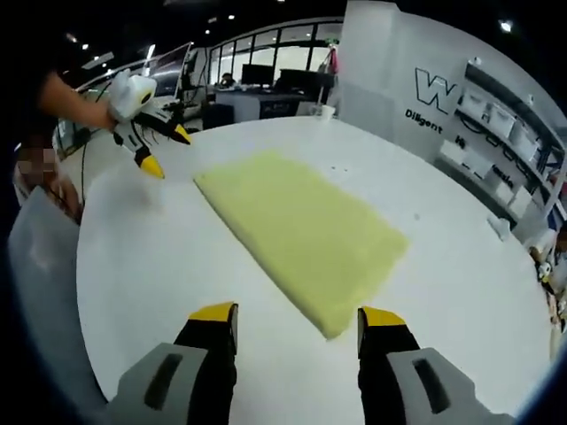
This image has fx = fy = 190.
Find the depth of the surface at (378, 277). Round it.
9in
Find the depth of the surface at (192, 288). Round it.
7in
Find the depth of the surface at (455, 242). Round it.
12in
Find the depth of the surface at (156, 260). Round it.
8in
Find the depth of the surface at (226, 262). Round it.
8in
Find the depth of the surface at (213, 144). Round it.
19in
